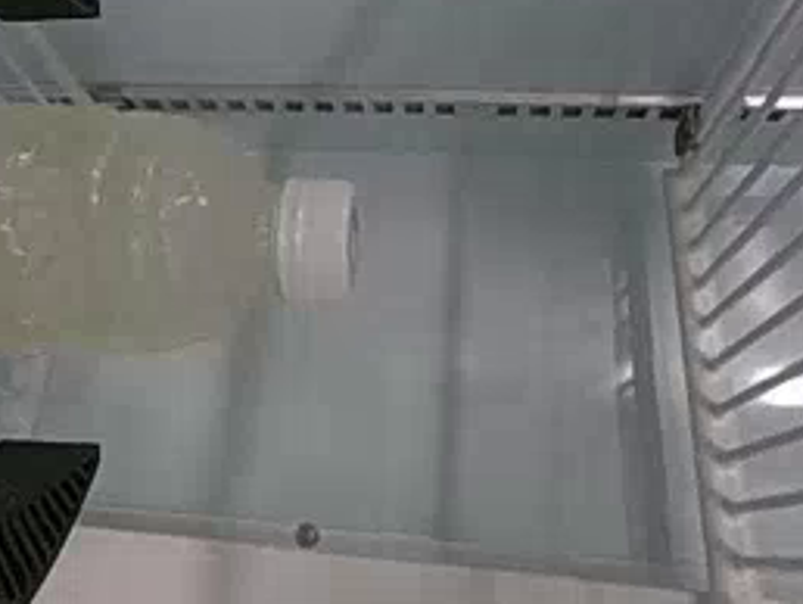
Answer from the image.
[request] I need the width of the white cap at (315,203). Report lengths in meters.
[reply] 0.019 meters
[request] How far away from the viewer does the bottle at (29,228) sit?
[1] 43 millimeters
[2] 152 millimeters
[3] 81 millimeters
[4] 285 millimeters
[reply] 2
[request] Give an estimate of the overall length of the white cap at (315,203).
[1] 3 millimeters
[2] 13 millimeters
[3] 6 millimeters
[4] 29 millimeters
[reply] 4
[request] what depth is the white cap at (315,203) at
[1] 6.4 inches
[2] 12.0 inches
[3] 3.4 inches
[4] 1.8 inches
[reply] 1
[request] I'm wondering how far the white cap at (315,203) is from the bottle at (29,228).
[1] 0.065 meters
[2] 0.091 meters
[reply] 1
